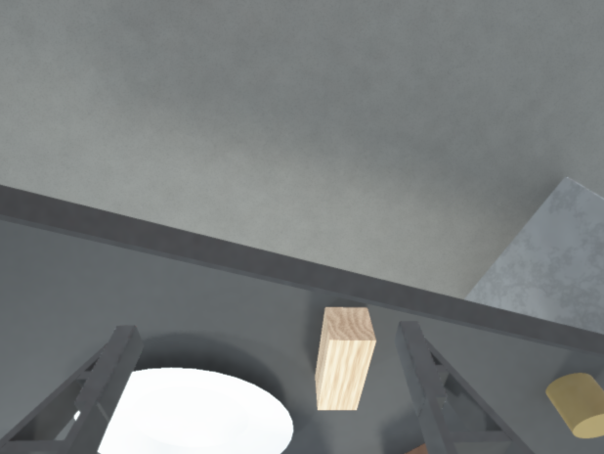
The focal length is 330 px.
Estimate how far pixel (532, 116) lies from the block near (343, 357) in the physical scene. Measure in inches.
38.6

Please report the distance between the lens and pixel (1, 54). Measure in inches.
30.4

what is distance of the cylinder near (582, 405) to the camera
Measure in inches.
10.2

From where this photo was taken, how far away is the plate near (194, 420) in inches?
11.3

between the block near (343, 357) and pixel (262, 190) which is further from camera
pixel (262, 190)

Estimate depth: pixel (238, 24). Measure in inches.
29.8

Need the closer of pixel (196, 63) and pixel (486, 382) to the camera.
pixel (486, 382)

